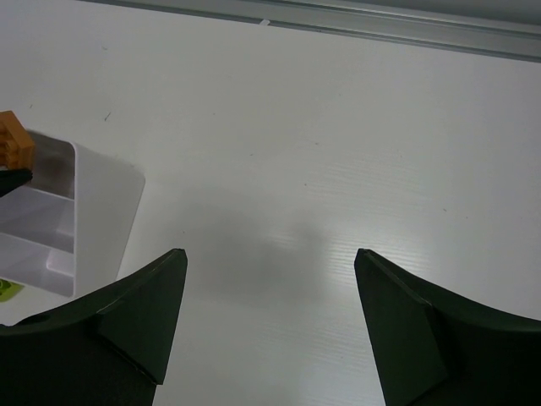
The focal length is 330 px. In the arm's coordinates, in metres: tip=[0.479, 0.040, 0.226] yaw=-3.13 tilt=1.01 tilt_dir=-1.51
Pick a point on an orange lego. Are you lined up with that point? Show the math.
Orange lego: at (13, 139)
Going straight down, the gripper lands at: (290, 256)
Gap right in the image ~ -0.205 m
Gap up in the image ~ 0.090 m
Image right, in the arm's axes = (cos(yaw), sin(yaw)) = (cos(-3.13), sin(-3.13)) = (-1.000, -0.012)
Image up, in the arm's axes = (-sin(yaw), cos(yaw)) = (0.012, -1.000)
Move = gap right * image right + gap up * image up = -0.205 * (-1.000, -0.012) + 0.090 * (0.012, -1.000) = (0.206, -0.088) m
Goal = tip + move = (0.479, 0.040) + (0.206, -0.088) = (0.685, -0.048) m
Distance to move = sqrt(0.206**2 + (-0.088)**2) = 0.224 m
Lined up (within 0.02 m)? 0.224 >= 0.02, so no
